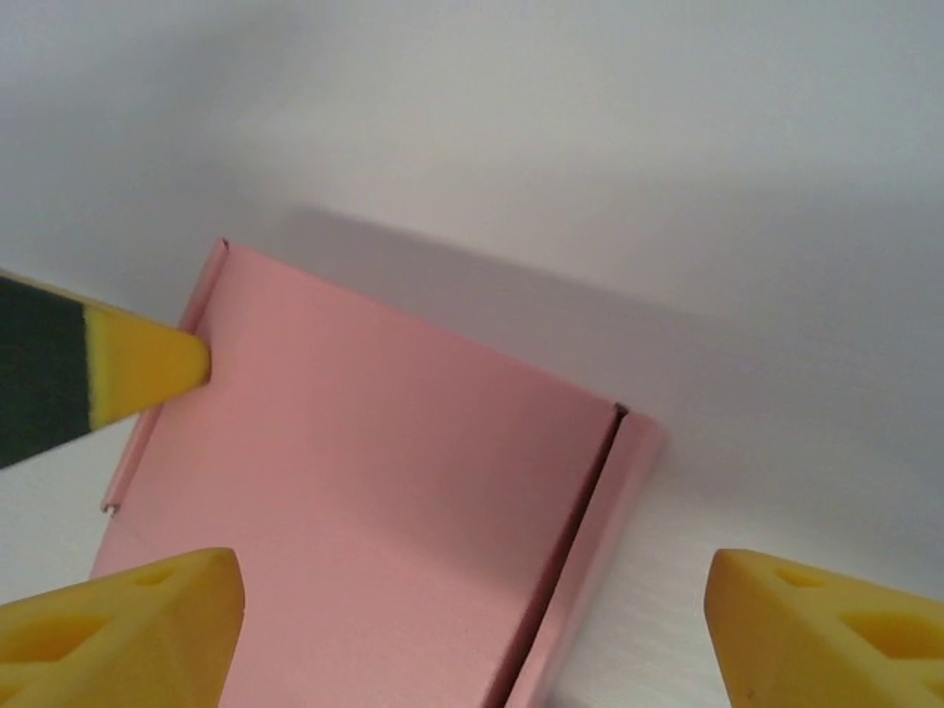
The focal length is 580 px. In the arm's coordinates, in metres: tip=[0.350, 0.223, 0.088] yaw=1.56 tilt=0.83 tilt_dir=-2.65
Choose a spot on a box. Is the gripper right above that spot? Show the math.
Box: at (369, 443)
Spot straight below the gripper: (592, 544)
Offset right in the image ≈ -0.060 m
Offset up in the image ≈ 0.027 m
Image right, in the arm's axes = (cos(yaw), sin(yaw)) = (cos(1.56), sin(1.56)) = (0.011, 1.000)
Image up, in the arm's axes = (-sin(yaw), cos(yaw)) = (-1.000, 0.011)
Move = offset right * image right + offset up * image up = -0.060 * (0.011, 1.000) + 0.027 * (-1.000, 0.011) = (-0.028, -0.060) m
Target = tip + move = (0.350, 0.223) + (-0.028, -0.060) = (0.322, 0.163) m
Distance to move = sqrt((-0.028)^2 + (-0.060)^2) = 0.066 m
Lined up (within 0.02 m)? 0.066 >= 0.02, so no
